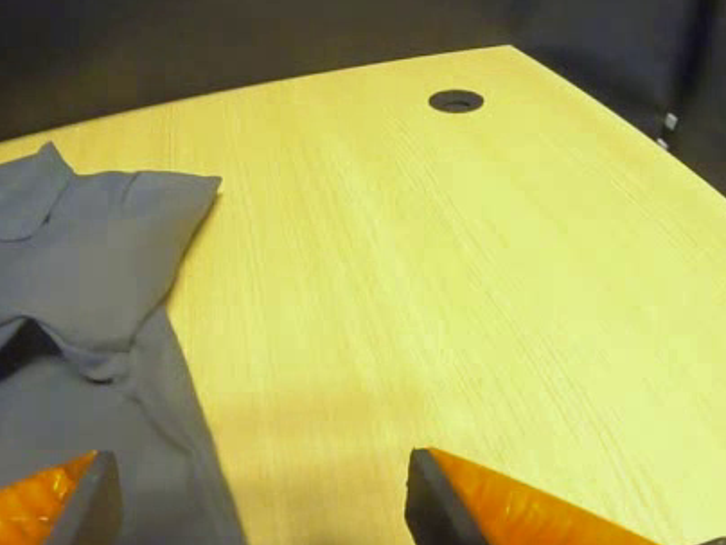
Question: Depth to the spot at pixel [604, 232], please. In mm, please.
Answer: 374

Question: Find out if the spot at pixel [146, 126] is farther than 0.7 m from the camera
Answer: No

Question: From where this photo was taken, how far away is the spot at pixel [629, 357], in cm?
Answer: 28.9

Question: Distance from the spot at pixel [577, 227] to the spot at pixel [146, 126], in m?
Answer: 0.440

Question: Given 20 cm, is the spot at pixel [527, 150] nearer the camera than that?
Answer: No

